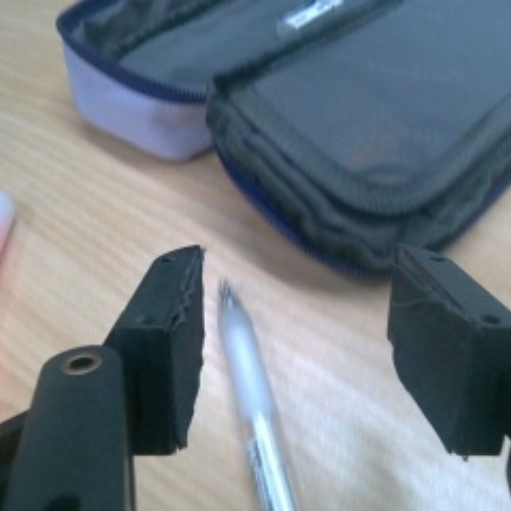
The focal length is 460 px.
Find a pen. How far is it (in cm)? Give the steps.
Pixel: (256, 405)
Edges: (234, 401), (272, 392)
Size in pixels = √((272 - 234)² + (401 - 392)²) = 39 px
Real size ≈ 1.2 cm
Distance from the camera = focal length · real size / size in pixels = 460 · 1.2 / 39 = 14.2 cm
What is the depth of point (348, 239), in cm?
15.5
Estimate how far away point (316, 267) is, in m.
0.176
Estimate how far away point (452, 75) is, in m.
0.203
